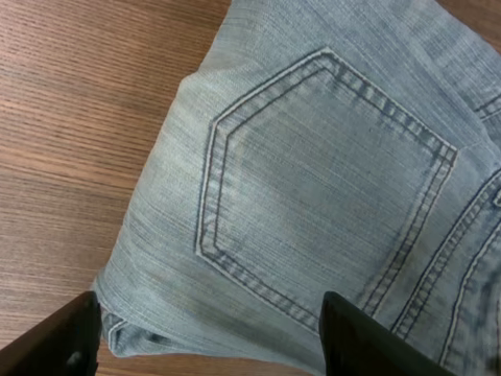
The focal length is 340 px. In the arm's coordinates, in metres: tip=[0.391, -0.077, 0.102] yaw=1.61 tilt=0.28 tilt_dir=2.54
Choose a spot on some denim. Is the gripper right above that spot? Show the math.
Denim: pixel (343, 177)
Going straight down, the gripper lands at: (184, 215)
Error right in the image ≈ 0.096 m
Error up in the image ≈ 0.015 m
Image right, in the arm's axes = (cos(yaw), sin(yaw)) = (cos(1.61), sin(1.61)) = (-0.039, 0.999)
Image up, in the arm's axes = (-sin(yaw), cos(yaw)) = (-0.999, -0.039)
Move = error right * image right + error up * image up = 0.096 * (-0.039, 0.999) + 0.015 * (-0.999, -0.039) = (-0.019, 0.095) m
New position = tip + move = (0.391, -0.077) + (-0.019, 0.095) = (0.372, 0.018) m
Distance to move = sqrt((-0.019)^2 + 0.095^2) = 0.097 m
Lined up (within 0.02 m)? 0.097 >= 0.02, so no
